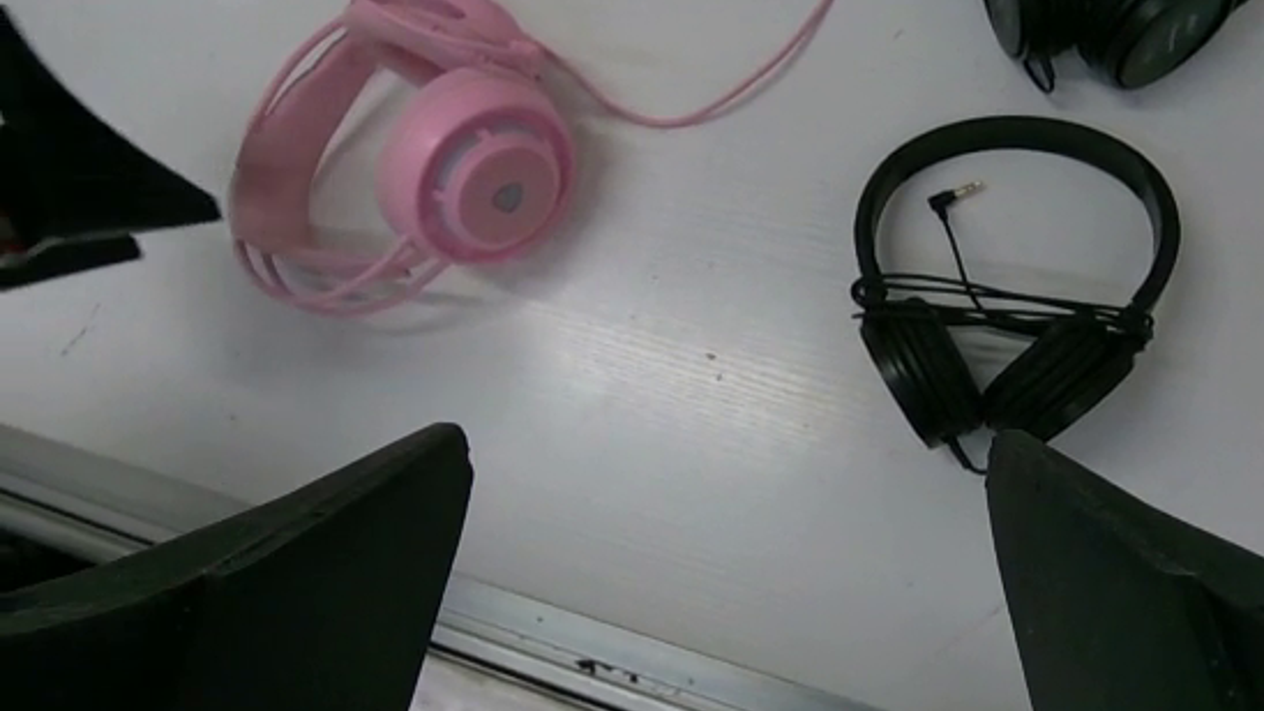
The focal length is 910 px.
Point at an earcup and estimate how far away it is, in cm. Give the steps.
Pixel: (474, 174)
Edge pixels: (435, 255), (523, 79)
Apparent size = √((523 − 435)² + (255 − 79)²) = 197 px
Real size ≈ 10.0 cm
Depth = focal length × real size / apparent size = 910 × 10.0 / 197 = 46.2 cm
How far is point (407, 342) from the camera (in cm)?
52.4
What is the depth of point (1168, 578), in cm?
8.5
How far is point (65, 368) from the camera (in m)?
0.579
